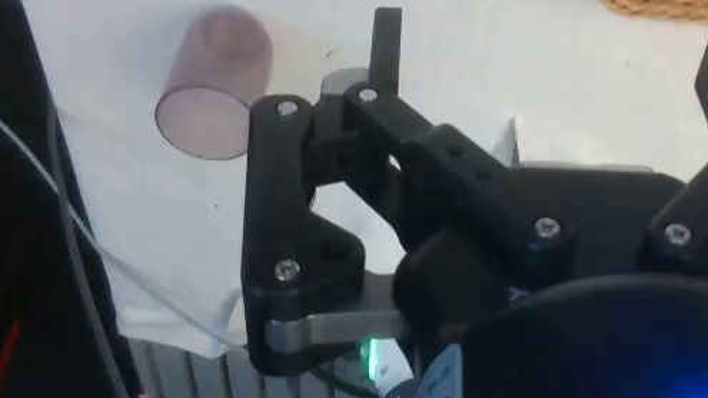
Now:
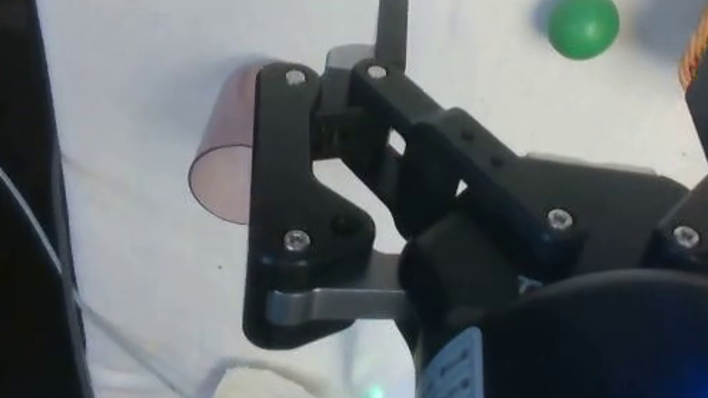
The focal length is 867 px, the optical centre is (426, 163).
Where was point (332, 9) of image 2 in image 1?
out of view
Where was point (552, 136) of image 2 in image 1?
[500, 56]
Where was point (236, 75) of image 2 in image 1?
[199, 22]
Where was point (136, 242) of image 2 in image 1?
[137, 187]
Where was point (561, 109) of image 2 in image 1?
[504, 30]
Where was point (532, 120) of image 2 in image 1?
[479, 43]
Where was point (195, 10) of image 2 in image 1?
out of view
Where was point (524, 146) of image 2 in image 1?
[475, 68]
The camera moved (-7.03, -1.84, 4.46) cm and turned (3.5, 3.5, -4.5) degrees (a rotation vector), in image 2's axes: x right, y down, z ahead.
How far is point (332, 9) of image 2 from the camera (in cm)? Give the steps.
Same point in image 1: out of view, so can't triangulate
Estimated depth: about 55.9 cm
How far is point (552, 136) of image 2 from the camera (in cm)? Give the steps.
Same point in image 1: (500, 56)
Lens distortion: small
Corrected for the turn = (500, 56) rotated by (-3.5, -3.5, 4.5) degrees = (453, 114)
Shift in x = 453 - 552 = -99 px
Pixels from centre = 453 - 426 = 27 px
Depth = (focal length * move right - pixels from centre * move ahead) / shift = (867 * (-7.03) - 27 * 4.46) / (-99) = (-6095.01 - 120.42) / (-99) = -6215.43 / (-99) = 62.8 cm
